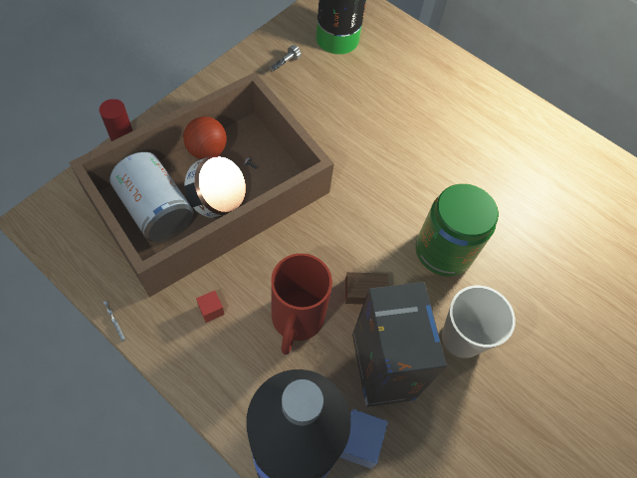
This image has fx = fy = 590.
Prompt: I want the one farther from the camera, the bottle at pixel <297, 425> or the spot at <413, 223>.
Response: The spot at <413, 223>

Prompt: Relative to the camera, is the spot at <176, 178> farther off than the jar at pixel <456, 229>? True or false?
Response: True

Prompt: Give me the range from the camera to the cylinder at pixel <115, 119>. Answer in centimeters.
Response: 82.4 centimeters

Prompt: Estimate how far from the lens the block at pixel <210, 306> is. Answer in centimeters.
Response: 75.0 centimeters

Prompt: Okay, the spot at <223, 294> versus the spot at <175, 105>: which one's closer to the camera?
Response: The spot at <223, 294>

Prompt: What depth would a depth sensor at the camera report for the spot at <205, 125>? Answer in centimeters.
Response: 80.4 centimeters

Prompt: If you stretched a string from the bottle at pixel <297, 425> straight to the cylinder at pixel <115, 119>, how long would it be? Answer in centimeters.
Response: 56.9 centimeters

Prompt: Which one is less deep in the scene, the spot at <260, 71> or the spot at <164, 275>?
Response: The spot at <164, 275>

